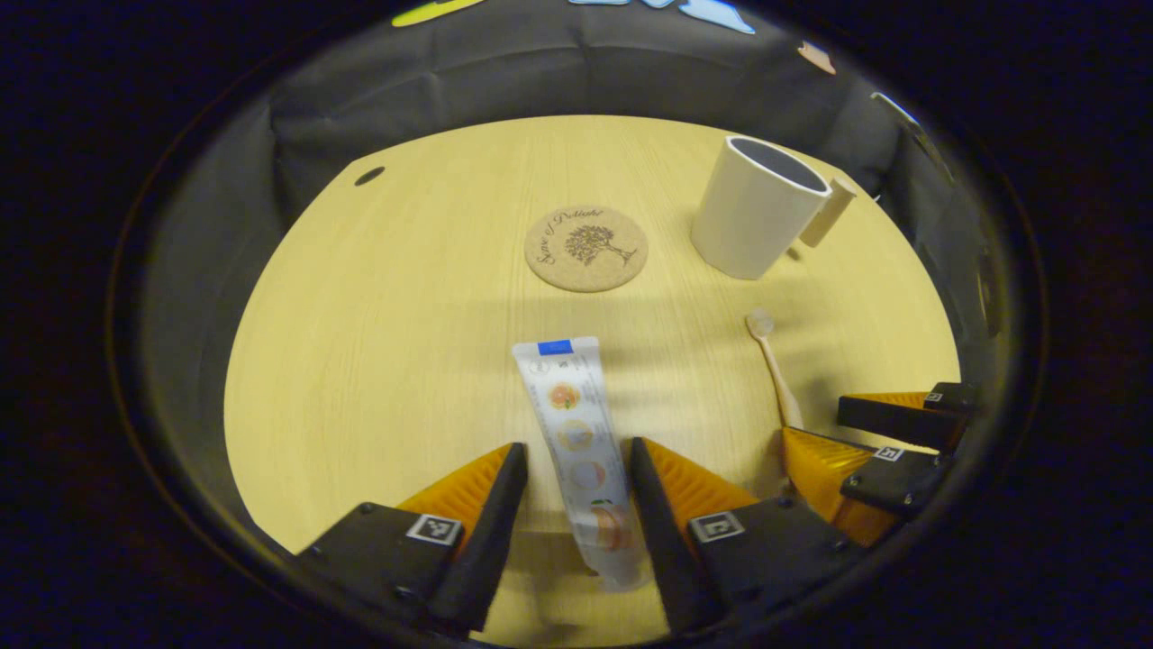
Tell me how wide the coaster at x=586, y=244 is. Report lengths in cm. Answer in JSON.
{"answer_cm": 9.7}
what is distance between the white cup at x=770, y=204 and the coaster at x=586, y=244
Report lengths in cm. Answer in JSON.
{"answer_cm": 14.3}
Guess how far the coaster at x=586, y=244 is from the lens. Report lengths in cm. Answer in JSON.
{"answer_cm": 22.0}
